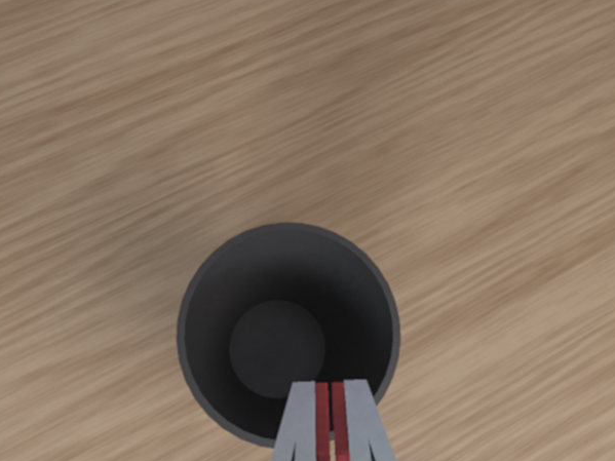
(1) Please estimate how far the cup at [283, 325] lies from the spot at pixel [451, 322].
Solution: 10 centimeters
(2) Give the 3D distance separating the spot at pixel [182, 63] and the spot at pixel [449, 18].
Solution: 19 centimeters
(3) Next, the distance between the spot at pixel [431, 194] and the spot at pixel [173, 184].
Solution: 16 centimeters
